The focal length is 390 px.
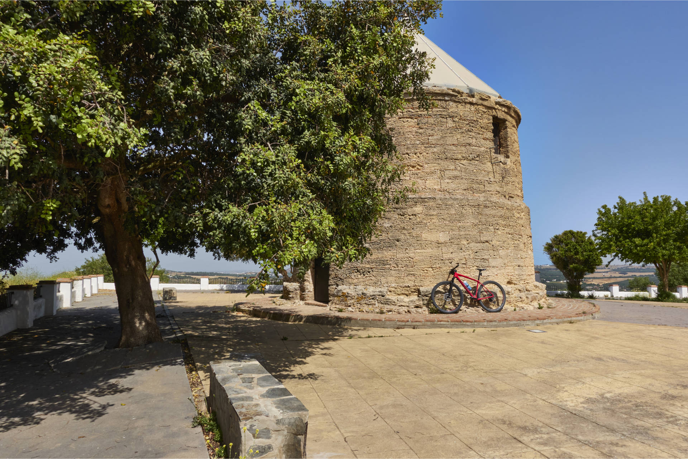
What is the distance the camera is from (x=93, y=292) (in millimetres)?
20375

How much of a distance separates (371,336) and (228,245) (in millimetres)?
4542

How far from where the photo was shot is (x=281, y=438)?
272 cm

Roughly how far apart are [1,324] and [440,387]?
9892mm

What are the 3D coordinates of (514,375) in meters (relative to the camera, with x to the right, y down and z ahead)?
(2.40, 2.05, 5.53)

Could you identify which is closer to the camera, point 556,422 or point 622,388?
point 556,422

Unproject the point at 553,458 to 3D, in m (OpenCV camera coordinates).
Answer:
(1.65, 1.81, 3.11)

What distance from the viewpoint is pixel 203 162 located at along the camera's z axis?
613cm

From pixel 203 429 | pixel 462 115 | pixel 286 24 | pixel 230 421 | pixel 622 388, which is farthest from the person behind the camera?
pixel 462 115

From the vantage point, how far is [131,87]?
5.82 meters

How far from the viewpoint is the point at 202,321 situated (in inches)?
431

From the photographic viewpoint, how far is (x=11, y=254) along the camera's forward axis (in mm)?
9133

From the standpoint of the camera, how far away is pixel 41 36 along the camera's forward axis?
4.48m

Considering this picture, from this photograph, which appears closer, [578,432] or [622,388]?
[578,432]

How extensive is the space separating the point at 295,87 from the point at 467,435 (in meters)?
4.98

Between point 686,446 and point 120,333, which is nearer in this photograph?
point 686,446

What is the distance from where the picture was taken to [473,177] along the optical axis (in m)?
11.6

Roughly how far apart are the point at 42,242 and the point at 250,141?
701 cm

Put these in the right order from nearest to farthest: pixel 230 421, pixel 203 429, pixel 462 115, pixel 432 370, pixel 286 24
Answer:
1. pixel 230 421
2. pixel 203 429
3. pixel 432 370
4. pixel 286 24
5. pixel 462 115

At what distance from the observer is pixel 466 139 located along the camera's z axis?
458 inches

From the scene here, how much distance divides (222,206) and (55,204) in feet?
6.09

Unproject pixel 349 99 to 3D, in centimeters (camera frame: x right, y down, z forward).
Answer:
(9, -216, 657)

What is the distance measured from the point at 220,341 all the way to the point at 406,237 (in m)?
5.63
